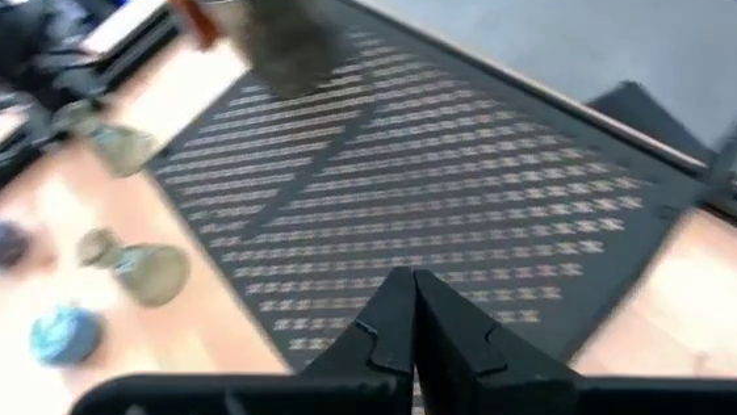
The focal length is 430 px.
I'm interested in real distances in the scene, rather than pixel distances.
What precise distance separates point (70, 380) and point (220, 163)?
0.32 metres

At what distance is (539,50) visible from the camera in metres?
1.47

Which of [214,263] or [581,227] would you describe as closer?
[581,227]

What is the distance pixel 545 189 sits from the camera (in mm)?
233

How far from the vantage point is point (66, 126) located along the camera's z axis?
0.64 meters

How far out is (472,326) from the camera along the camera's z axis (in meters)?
0.07

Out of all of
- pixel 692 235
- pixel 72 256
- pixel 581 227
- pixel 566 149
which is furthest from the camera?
pixel 72 256

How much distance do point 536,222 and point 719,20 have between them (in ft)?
5.21

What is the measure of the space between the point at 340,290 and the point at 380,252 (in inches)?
1.24

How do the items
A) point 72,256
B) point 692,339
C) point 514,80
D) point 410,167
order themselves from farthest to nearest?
point 72,256 → point 514,80 → point 692,339 → point 410,167

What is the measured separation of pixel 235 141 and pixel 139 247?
0.20 metres

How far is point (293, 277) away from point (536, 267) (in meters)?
0.14

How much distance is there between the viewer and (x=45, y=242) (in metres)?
0.56

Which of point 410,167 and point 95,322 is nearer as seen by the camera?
point 410,167

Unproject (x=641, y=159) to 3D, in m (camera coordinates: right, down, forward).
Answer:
(0.145, -0.025, 0.223)

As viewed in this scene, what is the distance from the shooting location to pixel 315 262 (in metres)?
0.26

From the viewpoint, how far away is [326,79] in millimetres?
324

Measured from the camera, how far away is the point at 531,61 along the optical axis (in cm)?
146.5

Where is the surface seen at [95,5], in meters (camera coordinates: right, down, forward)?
(-1.198, -0.884, 1.890)

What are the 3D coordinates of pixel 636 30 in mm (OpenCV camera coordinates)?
(881, -580, 1388)

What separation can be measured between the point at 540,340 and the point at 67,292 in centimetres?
53.4

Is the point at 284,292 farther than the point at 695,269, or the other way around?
the point at 695,269

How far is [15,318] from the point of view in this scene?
510 millimetres
